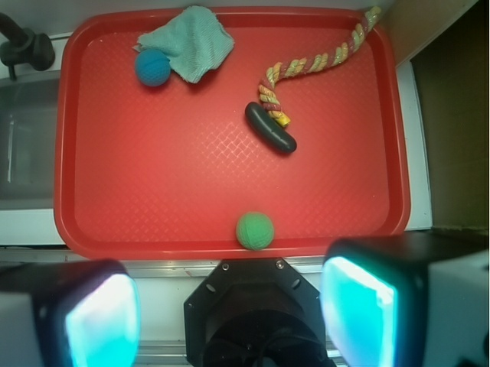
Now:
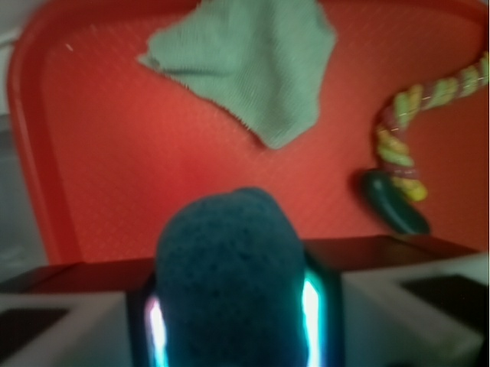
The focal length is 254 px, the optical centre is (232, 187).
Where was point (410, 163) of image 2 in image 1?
[277, 102]
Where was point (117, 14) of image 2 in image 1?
[127, 27]
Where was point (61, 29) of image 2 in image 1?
[99, 31]
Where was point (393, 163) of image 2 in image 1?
[267, 101]
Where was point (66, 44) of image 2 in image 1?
[100, 39]
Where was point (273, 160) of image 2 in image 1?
[198, 101]
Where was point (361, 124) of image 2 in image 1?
[252, 86]
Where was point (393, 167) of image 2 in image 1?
[267, 104]
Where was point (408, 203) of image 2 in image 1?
[278, 126]
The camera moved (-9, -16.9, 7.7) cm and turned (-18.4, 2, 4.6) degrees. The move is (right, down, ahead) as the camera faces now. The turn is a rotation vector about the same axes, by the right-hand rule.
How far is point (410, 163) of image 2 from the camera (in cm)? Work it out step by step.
Same point in image 1: (277, 102)
Lens distortion: too large to triangulate
Depth ≈ 16.5 cm
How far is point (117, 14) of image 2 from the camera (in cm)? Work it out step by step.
Same point in image 1: (127, 27)
Lens distortion: too large to triangulate
Depth ≈ 14.3 cm
